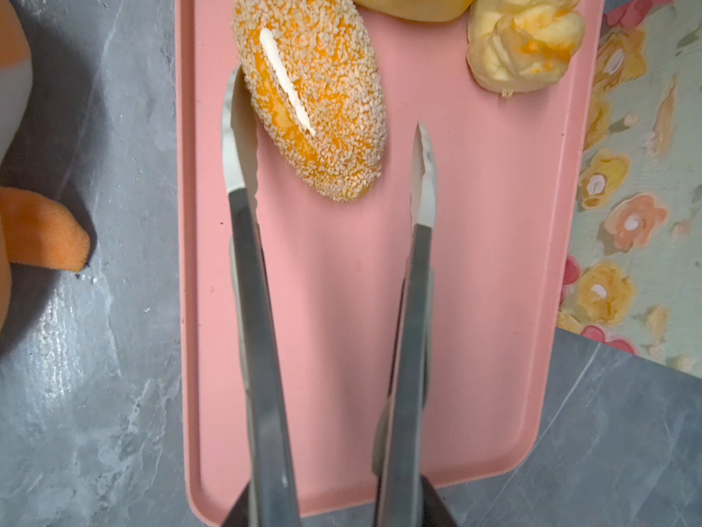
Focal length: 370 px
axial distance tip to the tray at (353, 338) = 14 centimetres.
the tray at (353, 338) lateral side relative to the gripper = Right.
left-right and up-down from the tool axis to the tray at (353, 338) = Right: 1 centimetre / down: 5 centimetres.
